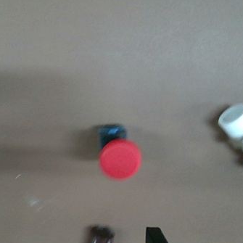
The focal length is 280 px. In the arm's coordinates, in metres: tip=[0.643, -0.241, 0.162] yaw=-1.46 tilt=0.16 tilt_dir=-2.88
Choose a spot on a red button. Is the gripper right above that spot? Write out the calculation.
Red button: pixel (120, 159)
Where the gripper would land: (69, 145)
Error right in the picture ≈ 0.049 m
Error up in the picture ≈ 0.008 m (as if seen from straight overhead; perspective puts the point's pixel below the landing spot)
Picture right, in the arm's axes = (cos(yaw), sin(yaw)) = (cos(-1.46), sin(-1.46)) = (0.111, -0.994)
Picture up, in the arm's axes = (-sin(yaw), cos(yaw)) = (0.994, 0.111)
Move = error right × picture right + error up × picture up = 0.049 × (0.111, -0.994) + 0.008 × (0.994, 0.111) = (0.013, -0.048) m
New position = tip + move = (0.643, -0.241) + (0.013, -0.048) = (0.656, -0.289) m
Length of the move = √(0.013² + (-0.048)²) = 0.050 m
Lined up (within 0.02 m)? 0.050 ≥ 0.02, so no
